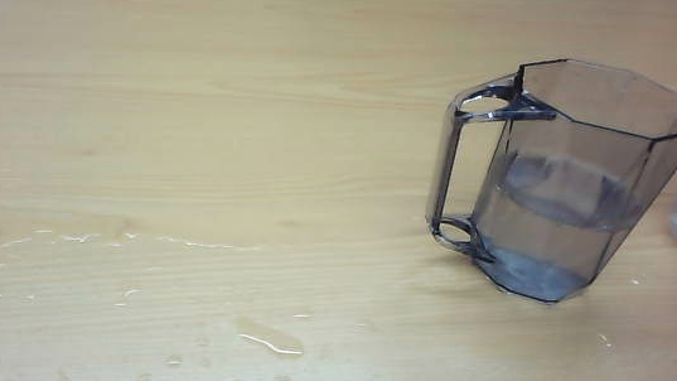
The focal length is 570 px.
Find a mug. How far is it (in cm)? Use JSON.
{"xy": [557, 177], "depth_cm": 25.5}
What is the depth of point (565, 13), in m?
0.73
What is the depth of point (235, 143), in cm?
40.9
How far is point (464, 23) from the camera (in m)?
0.67
